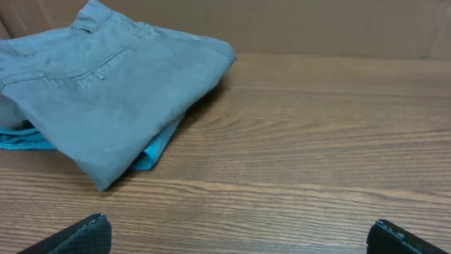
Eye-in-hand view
Determine how far the end effector tips are from the grey fabric @ 101,78.
A. 9 cm B. 17 cm C. 5 cm D. 32 cm
D
